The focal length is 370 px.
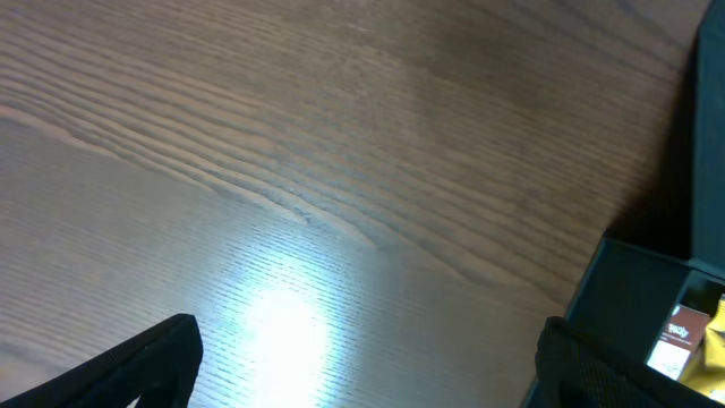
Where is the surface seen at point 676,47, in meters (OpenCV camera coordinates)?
(0.230, -0.116, 0.269)

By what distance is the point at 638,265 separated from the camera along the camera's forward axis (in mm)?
251

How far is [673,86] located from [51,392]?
372mm

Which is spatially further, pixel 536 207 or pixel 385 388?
pixel 385 388

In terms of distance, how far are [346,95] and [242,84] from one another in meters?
0.081

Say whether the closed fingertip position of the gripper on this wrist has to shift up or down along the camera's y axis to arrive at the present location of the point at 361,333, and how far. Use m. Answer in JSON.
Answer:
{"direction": "down", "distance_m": 0.073}

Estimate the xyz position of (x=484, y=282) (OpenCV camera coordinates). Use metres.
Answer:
(0.095, 0.063, 0.295)

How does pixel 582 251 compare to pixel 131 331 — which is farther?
pixel 131 331

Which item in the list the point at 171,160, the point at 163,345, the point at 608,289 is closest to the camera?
the point at 163,345

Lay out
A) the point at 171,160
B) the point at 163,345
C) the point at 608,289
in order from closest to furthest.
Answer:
1. the point at 163,345
2. the point at 608,289
3. the point at 171,160

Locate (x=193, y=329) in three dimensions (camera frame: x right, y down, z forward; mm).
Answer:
(-44, 32, 93)

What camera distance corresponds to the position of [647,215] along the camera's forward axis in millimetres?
283

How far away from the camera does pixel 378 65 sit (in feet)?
0.917

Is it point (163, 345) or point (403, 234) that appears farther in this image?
point (403, 234)

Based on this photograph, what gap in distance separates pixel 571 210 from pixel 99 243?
0.385 meters

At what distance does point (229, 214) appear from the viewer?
298 millimetres

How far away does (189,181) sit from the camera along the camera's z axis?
0.296m

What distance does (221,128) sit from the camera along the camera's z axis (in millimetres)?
290

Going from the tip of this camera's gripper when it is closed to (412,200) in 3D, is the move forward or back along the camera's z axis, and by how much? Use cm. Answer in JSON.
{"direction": "forward", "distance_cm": 19.5}

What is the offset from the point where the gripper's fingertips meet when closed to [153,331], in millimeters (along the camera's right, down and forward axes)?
(-46, -6, -15)

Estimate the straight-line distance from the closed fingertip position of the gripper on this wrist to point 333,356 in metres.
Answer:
0.233

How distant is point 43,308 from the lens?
0.314 meters

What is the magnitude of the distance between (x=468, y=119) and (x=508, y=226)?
8.9 cm

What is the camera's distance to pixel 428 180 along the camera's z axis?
28.8 cm

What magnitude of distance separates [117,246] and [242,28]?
0.675ft

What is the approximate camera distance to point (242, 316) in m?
0.307

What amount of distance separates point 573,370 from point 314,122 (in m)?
0.246
